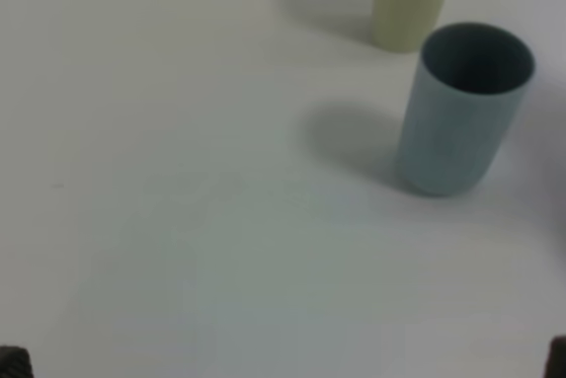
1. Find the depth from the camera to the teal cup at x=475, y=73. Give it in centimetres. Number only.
43.0
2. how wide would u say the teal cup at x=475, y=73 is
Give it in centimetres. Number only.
6.6
